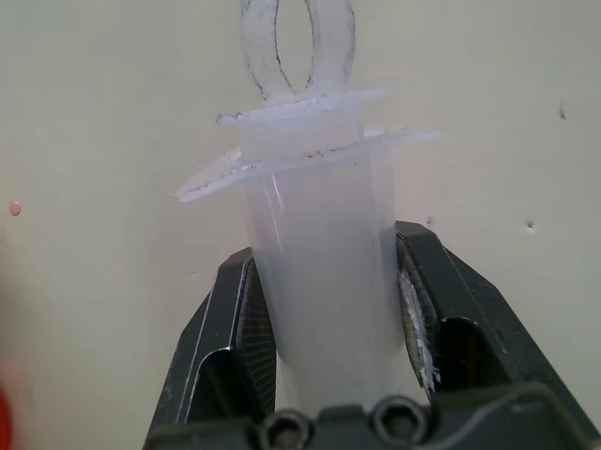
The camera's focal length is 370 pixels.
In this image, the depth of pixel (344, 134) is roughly 7.1cm.
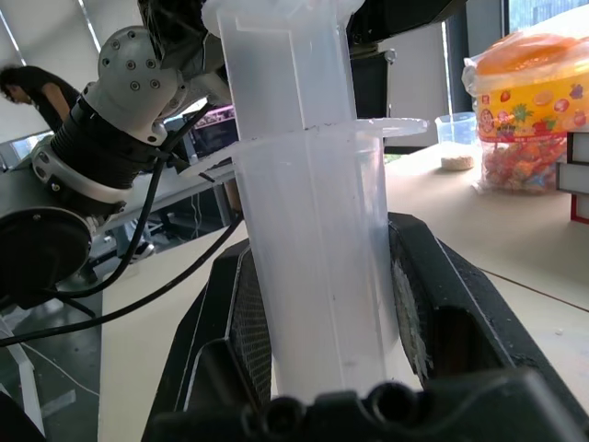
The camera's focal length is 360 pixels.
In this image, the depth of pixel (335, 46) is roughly 7.9cm.
